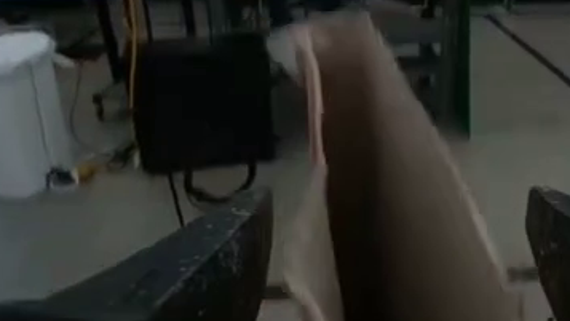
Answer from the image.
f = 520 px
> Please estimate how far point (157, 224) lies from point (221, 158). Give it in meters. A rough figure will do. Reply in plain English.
Estimated: 0.4 meters.
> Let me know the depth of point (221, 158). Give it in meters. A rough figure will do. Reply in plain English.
Roughly 2.5 meters.
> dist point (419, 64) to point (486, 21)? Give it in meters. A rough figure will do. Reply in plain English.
Looks like 2.0 meters.
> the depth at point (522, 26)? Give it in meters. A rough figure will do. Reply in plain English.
Around 4.3 meters.
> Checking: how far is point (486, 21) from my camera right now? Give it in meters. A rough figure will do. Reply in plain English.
It's about 4.5 meters away.
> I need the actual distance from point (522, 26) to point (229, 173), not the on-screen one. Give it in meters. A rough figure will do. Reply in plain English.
Roughly 3.3 meters.
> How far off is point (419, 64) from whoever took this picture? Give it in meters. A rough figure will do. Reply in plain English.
About 3.0 meters.
